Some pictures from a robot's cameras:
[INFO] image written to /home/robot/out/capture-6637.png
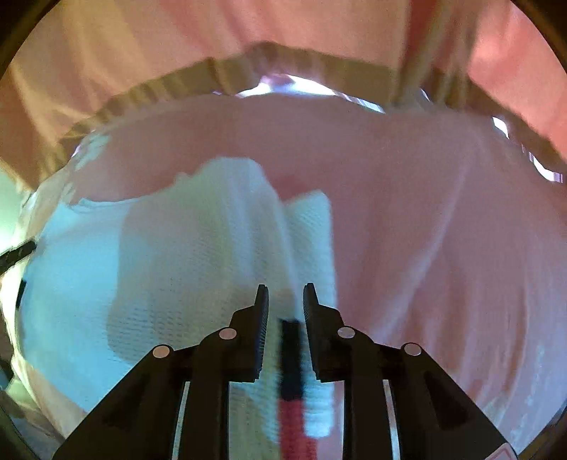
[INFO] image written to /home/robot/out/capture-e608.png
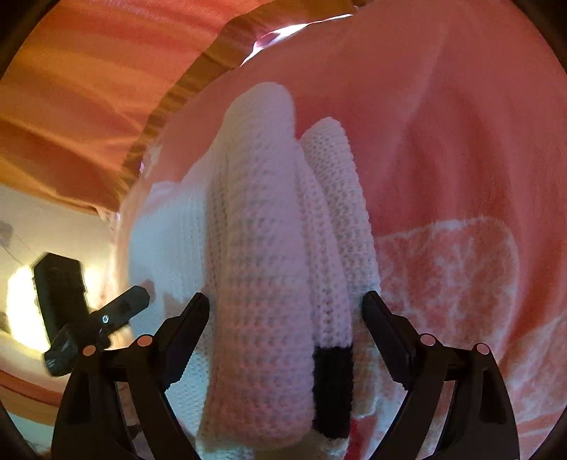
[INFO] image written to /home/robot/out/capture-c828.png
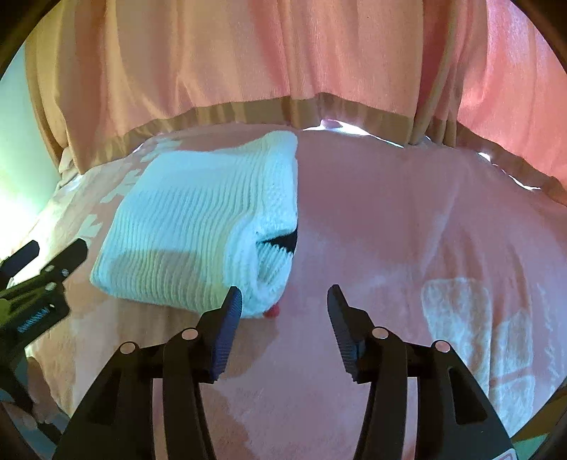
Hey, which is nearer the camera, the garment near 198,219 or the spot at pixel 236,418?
The spot at pixel 236,418
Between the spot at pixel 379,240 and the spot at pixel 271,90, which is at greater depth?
The spot at pixel 271,90
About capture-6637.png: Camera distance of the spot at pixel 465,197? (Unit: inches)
6.7 inches
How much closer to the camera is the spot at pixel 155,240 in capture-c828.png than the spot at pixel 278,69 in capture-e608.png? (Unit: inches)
2.2 inches
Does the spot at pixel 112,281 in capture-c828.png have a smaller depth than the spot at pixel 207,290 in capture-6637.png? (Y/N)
N
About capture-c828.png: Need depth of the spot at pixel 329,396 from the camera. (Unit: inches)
5.2 inches
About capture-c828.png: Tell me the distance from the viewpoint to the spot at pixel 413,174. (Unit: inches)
12.7 inches
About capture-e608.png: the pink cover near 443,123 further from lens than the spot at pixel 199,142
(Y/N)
N
